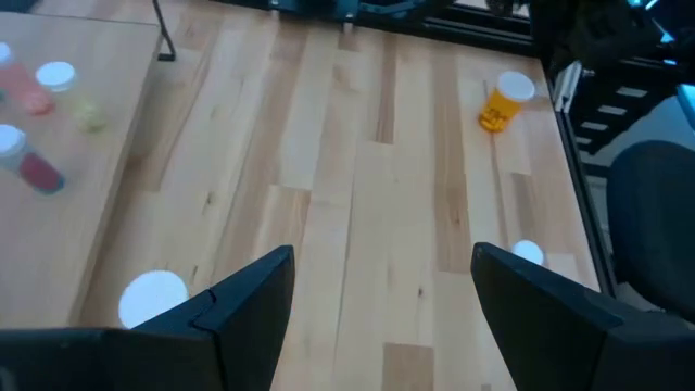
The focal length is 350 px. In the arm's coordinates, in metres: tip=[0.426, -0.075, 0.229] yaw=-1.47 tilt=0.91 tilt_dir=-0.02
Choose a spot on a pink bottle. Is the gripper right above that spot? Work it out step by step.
Pink bottle: at (27, 93)
Spot straight below the gripper: (324, 360)
Gap right in the picture: about -0.284 m
Gap up in the picture: about 0.207 m
Picture right, in the arm's axes = (cos(yaw), sin(yaw)) = (cos(-1.47), sin(-1.47)) = (0.101, -0.995)
Picture up, in the arm's axes = (-sin(yaw), cos(yaw)) = (0.995, 0.101)
Move = gap right * picture right + gap up * picture up = -0.284 * (0.101, -0.995) + 0.207 * (0.995, 0.101) = (0.177, 0.303) m
New position = tip + move = (0.426, -0.075) + (0.177, 0.303) = (0.603, 0.228) m
Distance to move = sqrt(0.177^2 + 0.303^2) = 0.351 m
Lined up (within 0.02 m)? 0.351 >= 0.02, so no
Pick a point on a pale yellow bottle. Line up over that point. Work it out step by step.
Pale yellow bottle: at (57, 75)
Spot straight below the gripper: (324, 360)
Gap right in the picture: about -0.232 m
Gap up in the picture: about 0.190 m
Picture right, in the arm's axes = (cos(yaw), sin(yaw)) = (cos(-1.47), sin(-1.47)) = (0.101, -0.995)
Picture up, in the arm's axes = (-sin(yaw), cos(yaw)) = (0.995, 0.101)
Move = gap right * picture right + gap up * picture up = -0.232 * (0.101, -0.995) + 0.190 * (0.995, 0.101) = (0.166, 0.250) m
New position = tip + move = (0.426, -0.075) + (0.166, 0.250) = (0.592, 0.175) m
Distance to move = sqrt(0.166^2 + 0.250^2) = 0.300 m
Lined up already (within 0.02 m)? 0.300 >= 0.02, so no
